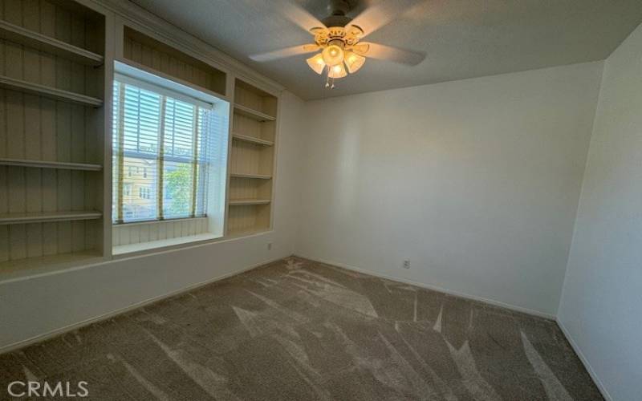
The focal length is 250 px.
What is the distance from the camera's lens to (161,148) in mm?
2637

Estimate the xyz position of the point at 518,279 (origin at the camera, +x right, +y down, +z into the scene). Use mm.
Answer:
(2176, 873, 2736)

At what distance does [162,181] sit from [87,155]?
659mm

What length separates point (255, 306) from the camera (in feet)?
8.16

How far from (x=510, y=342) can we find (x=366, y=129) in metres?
2.86

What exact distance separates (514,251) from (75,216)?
415 centimetres

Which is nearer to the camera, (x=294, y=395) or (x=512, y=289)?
(x=294, y=395)

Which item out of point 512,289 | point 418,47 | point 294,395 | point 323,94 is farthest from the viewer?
point 323,94

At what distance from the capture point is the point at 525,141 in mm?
2668

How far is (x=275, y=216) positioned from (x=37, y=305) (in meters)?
2.53

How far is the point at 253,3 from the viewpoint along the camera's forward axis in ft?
6.18

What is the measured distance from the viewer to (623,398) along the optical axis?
4.92ft

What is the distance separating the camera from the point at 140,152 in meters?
2.47

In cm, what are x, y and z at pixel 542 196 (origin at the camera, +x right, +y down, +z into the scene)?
(233, -5, 261)

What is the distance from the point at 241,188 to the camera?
363 centimetres

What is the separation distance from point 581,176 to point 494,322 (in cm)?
169

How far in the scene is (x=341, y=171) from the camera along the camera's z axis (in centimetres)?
381

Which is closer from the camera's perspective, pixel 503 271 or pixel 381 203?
pixel 503 271

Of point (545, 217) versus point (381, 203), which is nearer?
point (545, 217)

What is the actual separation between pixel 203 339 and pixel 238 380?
53cm

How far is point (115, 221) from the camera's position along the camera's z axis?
236cm

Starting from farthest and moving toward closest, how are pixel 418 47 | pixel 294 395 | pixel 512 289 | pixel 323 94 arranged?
pixel 323 94 → pixel 512 289 → pixel 418 47 → pixel 294 395

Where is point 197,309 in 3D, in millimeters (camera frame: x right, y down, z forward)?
(-1175, 1038, 2348)
